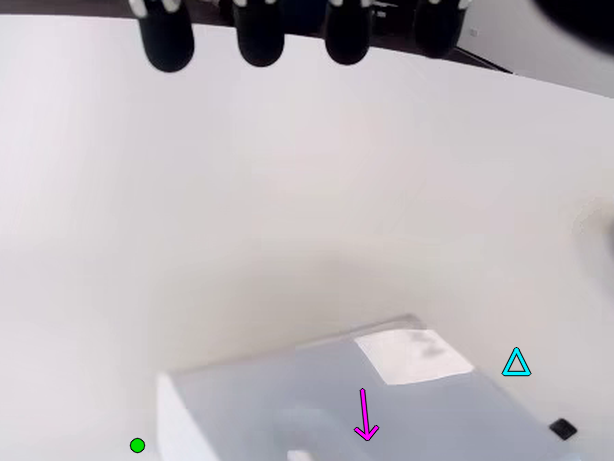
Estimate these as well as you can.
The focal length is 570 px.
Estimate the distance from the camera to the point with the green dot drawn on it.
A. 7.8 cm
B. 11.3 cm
B
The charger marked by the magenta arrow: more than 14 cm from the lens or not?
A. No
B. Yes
A
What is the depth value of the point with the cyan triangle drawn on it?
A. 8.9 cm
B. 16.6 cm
B
